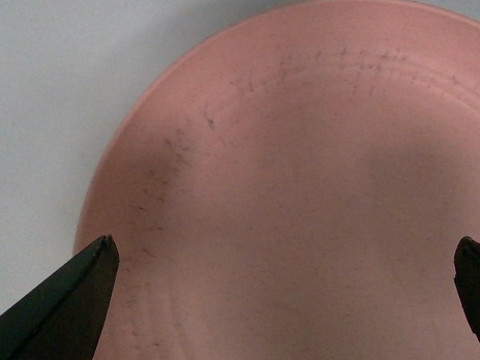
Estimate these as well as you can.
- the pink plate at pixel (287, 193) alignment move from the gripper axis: Right 0.012 m; down 0.038 m
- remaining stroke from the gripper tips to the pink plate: 0.072 m
